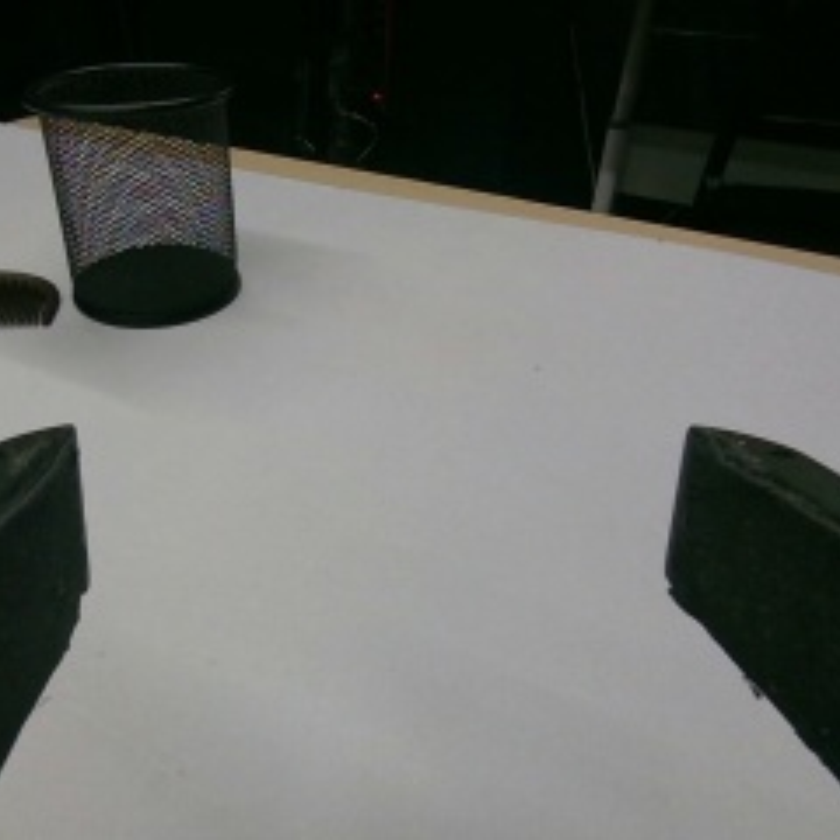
**How far off is the cup from whoever took this picture (centimetres)? No need to be exact.**
approx. 29 centimeters

**4 centimeters of clearance, enough for the cup? (yes/no)**
no

**Compute the real length of the cup. Measure in centimetres. No need to be exact.**
approx. 13 centimeters

